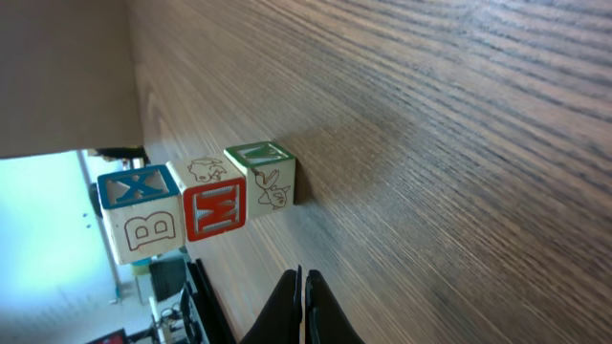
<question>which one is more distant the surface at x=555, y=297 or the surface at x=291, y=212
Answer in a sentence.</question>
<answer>The surface at x=291, y=212 is farther.</answer>
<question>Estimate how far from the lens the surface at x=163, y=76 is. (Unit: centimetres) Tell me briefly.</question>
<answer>39.3cm from the camera.</answer>
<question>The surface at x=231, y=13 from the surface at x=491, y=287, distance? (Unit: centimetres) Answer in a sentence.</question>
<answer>It's about 19.7cm.</answer>
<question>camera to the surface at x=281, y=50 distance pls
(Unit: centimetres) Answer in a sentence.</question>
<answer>That's 15.6cm.</answer>
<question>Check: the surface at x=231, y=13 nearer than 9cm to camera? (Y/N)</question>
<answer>N</answer>
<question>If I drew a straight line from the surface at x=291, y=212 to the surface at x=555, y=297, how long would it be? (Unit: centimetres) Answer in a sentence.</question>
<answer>I'd say 12.5cm.</answer>
